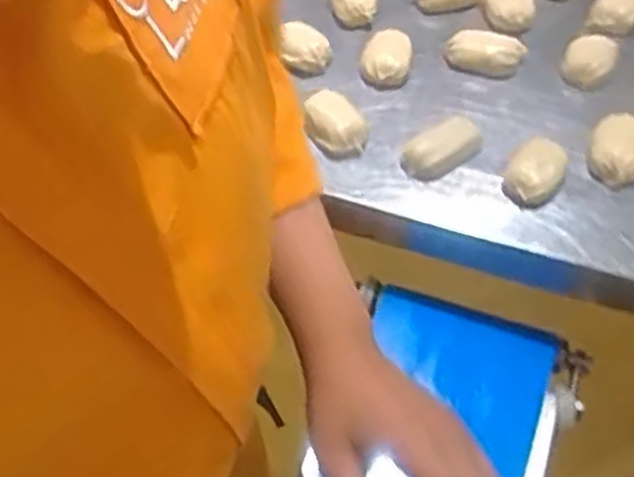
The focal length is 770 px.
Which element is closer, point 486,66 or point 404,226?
point 404,226

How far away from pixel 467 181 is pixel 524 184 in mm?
47

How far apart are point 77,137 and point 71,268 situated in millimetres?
38

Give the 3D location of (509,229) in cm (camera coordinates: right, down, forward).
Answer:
(15.3, -0.6, 63.5)

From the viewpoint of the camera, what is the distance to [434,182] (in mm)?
671

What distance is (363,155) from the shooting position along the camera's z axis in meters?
0.695

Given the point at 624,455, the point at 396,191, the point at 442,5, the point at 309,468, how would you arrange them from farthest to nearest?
1. the point at 624,455
2. the point at 442,5
3. the point at 396,191
4. the point at 309,468

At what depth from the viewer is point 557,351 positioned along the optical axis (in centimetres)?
62.3

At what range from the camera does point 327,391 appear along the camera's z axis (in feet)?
1.495

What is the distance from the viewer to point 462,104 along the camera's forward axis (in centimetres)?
75.7

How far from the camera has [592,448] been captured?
0.983 metres

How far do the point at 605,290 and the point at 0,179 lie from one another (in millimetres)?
504

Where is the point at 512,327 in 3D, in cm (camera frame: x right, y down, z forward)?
(15.9, 7.3, 64.2)

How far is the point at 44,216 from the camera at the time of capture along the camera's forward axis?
21.1cm

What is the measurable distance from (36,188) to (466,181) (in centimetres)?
51.1

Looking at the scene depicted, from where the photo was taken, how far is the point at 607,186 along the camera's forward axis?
2.205ft

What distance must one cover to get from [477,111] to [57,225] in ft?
1.953

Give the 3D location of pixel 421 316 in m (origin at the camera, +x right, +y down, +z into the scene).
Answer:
(0.088, 0.067, 0.664)

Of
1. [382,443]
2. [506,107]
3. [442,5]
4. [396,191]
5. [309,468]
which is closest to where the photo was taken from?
[382,443]

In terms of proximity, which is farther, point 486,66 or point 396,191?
point 486,66

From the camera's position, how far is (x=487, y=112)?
2.465ft

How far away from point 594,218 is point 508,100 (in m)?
0.167

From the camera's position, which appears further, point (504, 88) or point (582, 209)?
point (504, 88)
